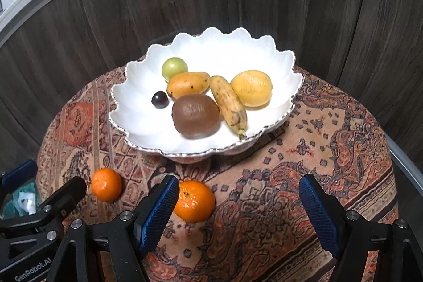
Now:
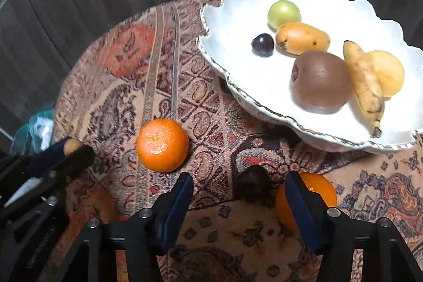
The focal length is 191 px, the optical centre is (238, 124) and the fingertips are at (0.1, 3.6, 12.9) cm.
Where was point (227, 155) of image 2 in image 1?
[145, 182]
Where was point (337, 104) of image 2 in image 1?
[209, 128]
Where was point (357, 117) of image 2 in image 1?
[231, 131]
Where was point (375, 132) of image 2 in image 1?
[240, 138]
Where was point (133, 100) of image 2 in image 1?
[87, 161]
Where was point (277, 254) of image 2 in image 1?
[186, 240]
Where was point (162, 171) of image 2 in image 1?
[109, 200]
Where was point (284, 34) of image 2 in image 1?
[170, 87]
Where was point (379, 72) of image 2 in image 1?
[241, 91]
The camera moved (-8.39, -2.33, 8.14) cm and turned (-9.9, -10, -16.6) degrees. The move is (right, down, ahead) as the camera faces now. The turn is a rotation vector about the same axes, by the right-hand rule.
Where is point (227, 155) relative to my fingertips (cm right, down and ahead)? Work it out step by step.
Same point in image 1: (145, 182)
Lens distortion: too large to triangulate
Estimated depth ≈ 16.6 cm
Right of the camera = (x − centre x) × depth / focal length = (227 − 238) × 16.6 / 191 = -1.0 cm
Down from the camera = (y − centre y) × depth / focal length = (155 − 124) × 16.6 / 191 = 2.7 cm
From the fingertips = (right, down, depth) − fingertips = (-1.0, 2.7, 16.6) − (0.1, 3.6, 12.9) = (-1.1, -0.9, 3.7) cm
Between the fingers? no
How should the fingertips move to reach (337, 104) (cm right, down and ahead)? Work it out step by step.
Same point in image 1: (209, 128)
Lens distortion: too large to triangulate
Estimated depth ≈ 15.7 cm
Right of the camera ≈ 9.0 cm
Down from the camera ≈ -1.8 cm
From the fingertips = (right, down, depth) − fingertips = (9.0, -1.8, 15.7) − (0.1, 3.6, 12.9) = (8.9, -5.4, 2.8) cm
Between the fingers? no
